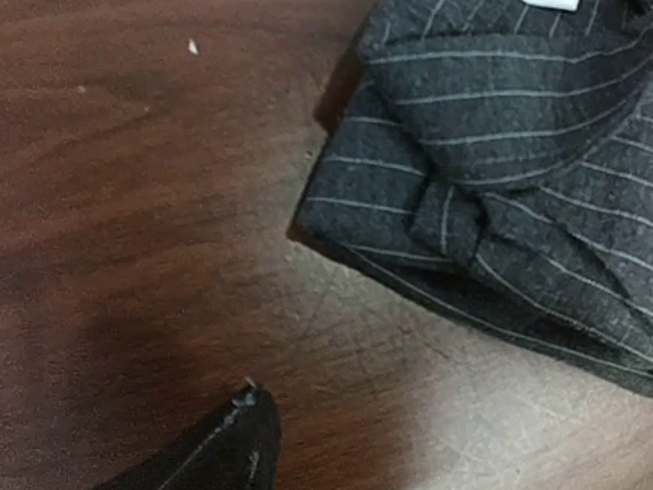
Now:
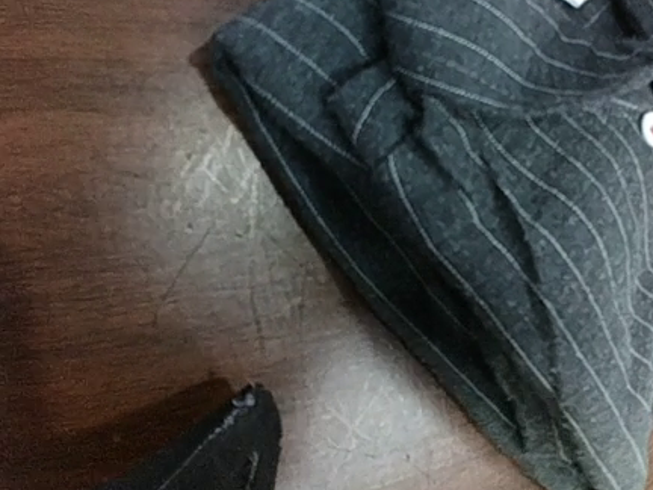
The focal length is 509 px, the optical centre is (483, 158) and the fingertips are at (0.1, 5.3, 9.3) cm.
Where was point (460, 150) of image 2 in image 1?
[528, 222]
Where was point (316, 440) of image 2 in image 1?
[433, 468]
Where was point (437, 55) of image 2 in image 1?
[475, 159]
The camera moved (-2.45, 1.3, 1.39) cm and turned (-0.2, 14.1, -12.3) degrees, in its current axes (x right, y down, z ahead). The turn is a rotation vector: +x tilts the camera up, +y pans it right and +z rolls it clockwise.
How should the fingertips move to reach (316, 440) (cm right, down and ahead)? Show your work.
Same point in image 1: (433, 468)
Lens distortion: significant, but it mostly cancels in the depth
With the camera's turn undone = (433, 468) rotated by (0.2, -14.1, 12.3) degrees = (230, 455)
Shift in x = 230 - 316 = -86 px
Pixels from centre = 230 - 483 = -253 px
Depth = (focal length * move right - pixels from centre * move ahead) / shift = (509 * (-2.45) - (-253) * 1.39) / (-86) = (-1247.05 - (-351.67)) / (-86) = -895.38 / (-86) = 10.4 cm
Right of the camera ~ -4.0 cm
Down from the camera ~ 6.7 cm
From the fingertips = (right, down, depth) - fingertips = (-4.0, 6.7, 10.4) - (0.1, 5.3, 9.3) = (-4.1, 1.4, 1.1) cm
Between the fingers? maybe
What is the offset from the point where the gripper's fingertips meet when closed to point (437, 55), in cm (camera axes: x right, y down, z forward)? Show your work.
Same point in image 1: (475, 159)
Lens distortion: small
With the camera's turn undone = (475, 159) rotated by (0.2, -14.1, 12.3) degrees = (348, 142)
Shift in x = 348 - 437 = -89 px
Pixels from centre = 348 - 483 = -135 px
Depth = (focal length * move right - pixels from centre * move ahead) / shift = (509 * (-2.45) - (-135) * 1.39) / (-89) = (-1247.05 - (-187.65)) / (-89) = -1059.4 / (-89) = 11.9 cm
Right of the camera = (x - centre x) * depth / focal length = (437 - 483) * 11.9 / 509 = -1.1 cm
Down from the camera = (y - centre y) * depth / focal length = (55 - 158) * 11.9 / 509 = -2.4 cm
From the fingertips = (right, down, depth) - fingertips = (-1.1, -2.4, 11.9) - (0.1, 5.3, 9.3) = (-1.2, -7.7, 2.6) cm
Between the fingers? no
